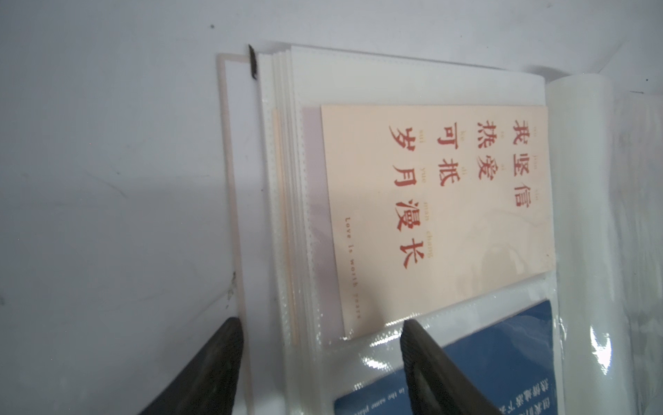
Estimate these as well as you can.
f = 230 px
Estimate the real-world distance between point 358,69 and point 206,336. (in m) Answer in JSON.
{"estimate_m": 0.123}

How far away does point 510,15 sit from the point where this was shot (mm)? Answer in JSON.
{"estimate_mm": 147}

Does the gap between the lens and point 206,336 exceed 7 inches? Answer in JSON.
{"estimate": false}

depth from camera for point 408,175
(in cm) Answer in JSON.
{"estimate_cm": 10.9}

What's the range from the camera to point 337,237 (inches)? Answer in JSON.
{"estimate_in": 4.0}

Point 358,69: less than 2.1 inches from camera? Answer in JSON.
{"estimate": false}

